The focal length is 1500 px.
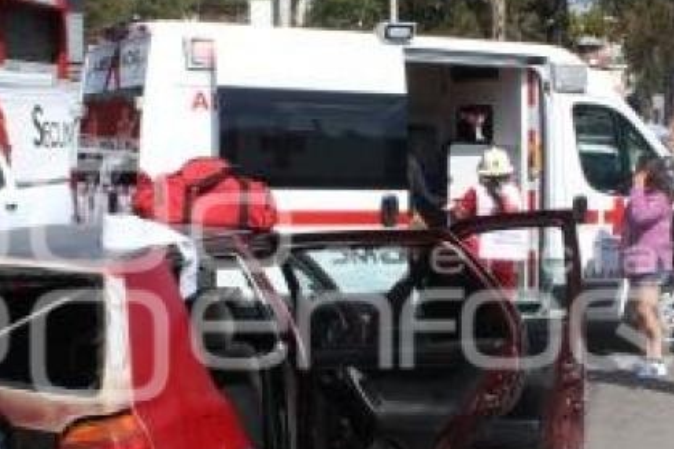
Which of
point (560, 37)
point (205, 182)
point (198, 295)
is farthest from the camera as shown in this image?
point (560, 37)

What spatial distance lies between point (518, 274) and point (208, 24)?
310 centimetres

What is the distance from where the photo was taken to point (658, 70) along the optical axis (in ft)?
158

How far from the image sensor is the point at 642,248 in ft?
38.1

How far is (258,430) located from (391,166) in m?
6.41

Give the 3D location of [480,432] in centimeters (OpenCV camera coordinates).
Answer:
(63, 91, 654)

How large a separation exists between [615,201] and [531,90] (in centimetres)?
121

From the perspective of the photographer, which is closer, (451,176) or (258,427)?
(258,427)

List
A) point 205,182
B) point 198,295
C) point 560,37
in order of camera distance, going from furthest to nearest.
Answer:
point 560,37, point 205,182, point 198,295

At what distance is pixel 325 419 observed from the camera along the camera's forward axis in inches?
233

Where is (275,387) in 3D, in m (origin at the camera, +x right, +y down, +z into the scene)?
(-0.24, 0.63, 5.80)

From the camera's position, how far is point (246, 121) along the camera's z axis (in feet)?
37.6

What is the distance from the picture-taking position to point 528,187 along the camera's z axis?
13.1m

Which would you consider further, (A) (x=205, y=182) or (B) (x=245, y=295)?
(A) (x=205, y=182)

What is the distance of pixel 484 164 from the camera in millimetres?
12202

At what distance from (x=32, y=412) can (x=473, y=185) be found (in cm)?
921

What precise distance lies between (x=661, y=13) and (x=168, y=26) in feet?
124

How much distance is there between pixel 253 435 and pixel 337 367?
0.49m

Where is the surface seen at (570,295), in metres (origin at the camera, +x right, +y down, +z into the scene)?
(1.03, 0.31, 6.62)

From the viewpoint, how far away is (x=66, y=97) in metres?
25.9

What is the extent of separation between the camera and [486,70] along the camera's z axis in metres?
13.7

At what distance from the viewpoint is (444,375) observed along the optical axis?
239 inches

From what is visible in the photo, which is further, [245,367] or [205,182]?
[205,182]
